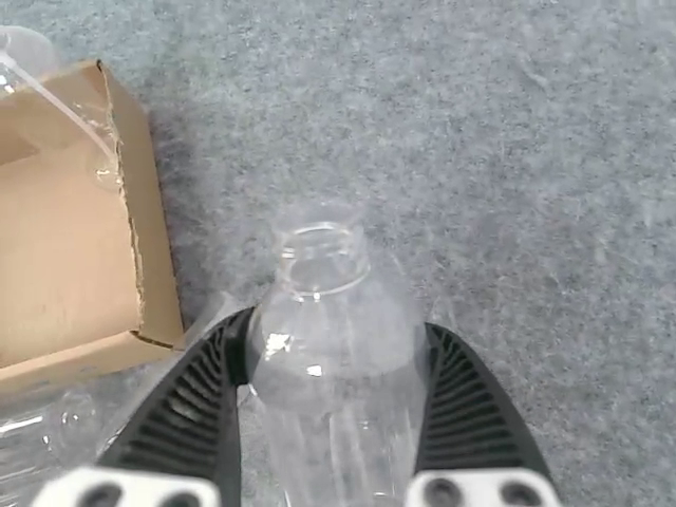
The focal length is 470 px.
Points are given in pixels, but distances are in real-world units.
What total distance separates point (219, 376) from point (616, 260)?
0.732ft

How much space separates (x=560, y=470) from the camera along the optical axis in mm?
220

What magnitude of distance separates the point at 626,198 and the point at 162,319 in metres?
0.255

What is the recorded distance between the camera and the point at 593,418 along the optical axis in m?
0.226

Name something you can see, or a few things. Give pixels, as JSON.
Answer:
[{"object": "clear open-necked bottle", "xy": [318, 318]}]

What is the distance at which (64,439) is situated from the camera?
0.253 m

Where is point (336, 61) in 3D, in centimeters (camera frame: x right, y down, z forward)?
(-0.8, -12.6, 31.1)

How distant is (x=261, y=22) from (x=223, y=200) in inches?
5.35

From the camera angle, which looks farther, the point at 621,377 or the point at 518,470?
the point at 621,377

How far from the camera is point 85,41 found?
0.342 meters

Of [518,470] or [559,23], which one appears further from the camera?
[559,23]

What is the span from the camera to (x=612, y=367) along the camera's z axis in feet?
0.765

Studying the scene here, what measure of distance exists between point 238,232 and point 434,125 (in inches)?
5.25

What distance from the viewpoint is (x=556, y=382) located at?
0.233 metres

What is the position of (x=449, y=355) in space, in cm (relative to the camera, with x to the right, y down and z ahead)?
(2.6, 2.5, 12.1)

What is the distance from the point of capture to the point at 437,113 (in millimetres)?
289

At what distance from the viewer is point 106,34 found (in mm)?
342
